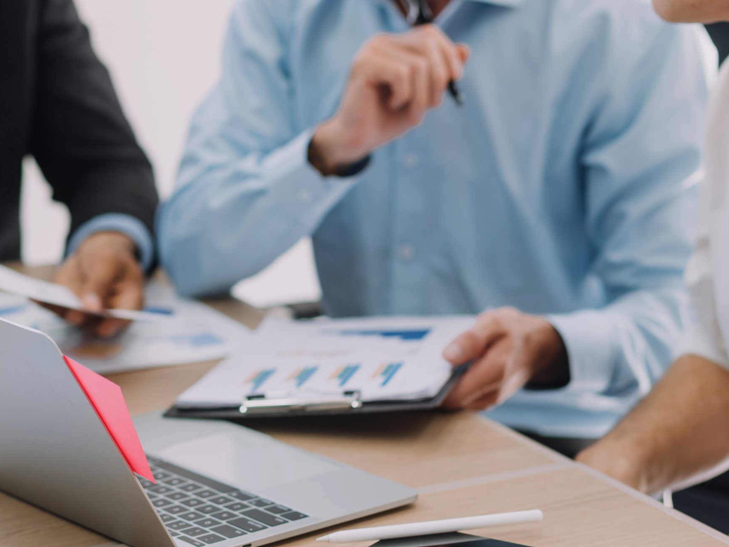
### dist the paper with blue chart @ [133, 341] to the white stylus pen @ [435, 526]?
0.56 meters

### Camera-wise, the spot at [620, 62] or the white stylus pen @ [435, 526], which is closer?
the white stylus pen @ [435, 526]

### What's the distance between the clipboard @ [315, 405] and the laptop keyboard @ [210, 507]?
0.18 meters

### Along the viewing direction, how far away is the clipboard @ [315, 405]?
1.14 meters

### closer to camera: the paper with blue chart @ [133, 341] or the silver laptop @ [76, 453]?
the silver laptop

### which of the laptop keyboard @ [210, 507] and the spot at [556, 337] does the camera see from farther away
the spot at [556, 337]

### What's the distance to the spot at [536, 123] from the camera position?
1.57 meters

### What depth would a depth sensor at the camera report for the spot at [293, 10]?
1.67 meters

